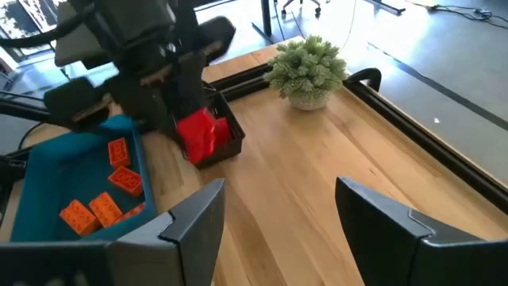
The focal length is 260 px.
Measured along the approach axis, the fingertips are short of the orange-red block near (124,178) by 31 centimetres.
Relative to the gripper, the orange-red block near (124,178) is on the left.
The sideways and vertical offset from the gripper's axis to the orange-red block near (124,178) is 25 centimetres left and 16 centimetres down.
